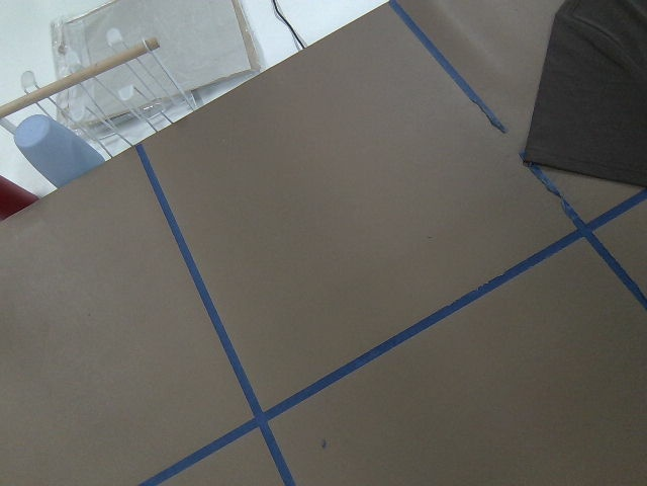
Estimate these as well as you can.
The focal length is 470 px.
<question>Compute the depth of pixel (x=259, y=33) in camera coordinates. (in metres) Reply in plain English.</question>
<answer>Pixel (x=259, y=33) has a depth from the camera of 0.804 m.</answer>
<question>is pixel (x=25, y=409) closer than 1 m to the camera
Write 1 for yes and 0 for no.</question>
<answer>1</answer>
<question>Which is at a greater distance from the camera, pixel (x=467, y=249) or pixel (x=180, y=101)? Reply in plain English.</question>
<answer>Of pixel (x=467, y=249) and pixel (x=180, y=101), the more remote from the camera is pixel (x=180, y=101).</answer>
<question>depth of pixel (x=471, y=318)
(in metres) Reply in plain English.</question>
<answer>The depth of pixel (x=471, y=318) is 0.498 m.</answer>
<question>Pixel (x=271, y=164): more than 0.2 m from the lens or not? Write 1 for yes and 0 for no.</question>
<answer>1</answer>
<question>What depth would a depth sensor at the camera report for pixel (x=81, y=96) in metres? Reply in plain English.</question>
<answer>Pixel (x=81, y=96) has a depth from the camera of 0.772 m.</answer>
<question>How far apart, point to point, are pixel (x=25, y=409) and pixel (x=271, y=164) in metres? Reply in plain English.</question>
<answer>The distance separating pixel (x=25, y=409) and pixel (x=271, y=164) is roughly 0.413 m.</answer>
